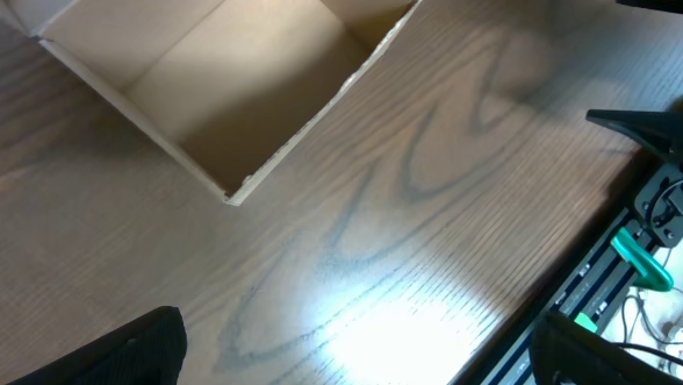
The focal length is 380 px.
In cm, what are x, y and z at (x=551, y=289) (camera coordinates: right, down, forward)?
(20.4, 9.4, 35.6)

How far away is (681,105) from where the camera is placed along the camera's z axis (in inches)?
16.39

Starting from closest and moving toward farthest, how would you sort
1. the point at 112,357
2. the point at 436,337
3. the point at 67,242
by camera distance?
the point at 112,357
the point at 67,242
the point at 436,337

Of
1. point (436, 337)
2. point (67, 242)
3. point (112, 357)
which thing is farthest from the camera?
point (436, 337)

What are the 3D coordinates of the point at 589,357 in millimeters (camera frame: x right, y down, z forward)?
(49, 33, 72)

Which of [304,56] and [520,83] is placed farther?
[520,83]

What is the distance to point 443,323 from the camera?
0.348 metres

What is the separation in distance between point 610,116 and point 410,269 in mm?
203

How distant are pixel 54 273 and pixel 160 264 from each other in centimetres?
7.7

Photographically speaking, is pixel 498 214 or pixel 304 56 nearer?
pixel 304 56

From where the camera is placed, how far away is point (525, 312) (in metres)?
0.360

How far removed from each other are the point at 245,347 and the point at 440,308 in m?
0.177

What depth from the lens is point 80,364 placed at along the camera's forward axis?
67 millimetres

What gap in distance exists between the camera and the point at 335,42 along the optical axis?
13.65 inches

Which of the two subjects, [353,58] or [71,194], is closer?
[71,194]

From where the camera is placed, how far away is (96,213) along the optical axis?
0.304 meters

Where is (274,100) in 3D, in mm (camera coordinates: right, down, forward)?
(-58, -80, 333)

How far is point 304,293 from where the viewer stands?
1.075 ft

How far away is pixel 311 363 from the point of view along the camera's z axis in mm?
325

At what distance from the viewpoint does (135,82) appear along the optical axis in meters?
0.314

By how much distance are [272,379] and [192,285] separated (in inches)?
4.10

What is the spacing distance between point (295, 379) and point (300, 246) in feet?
0.375

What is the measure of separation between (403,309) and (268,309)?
0.121m
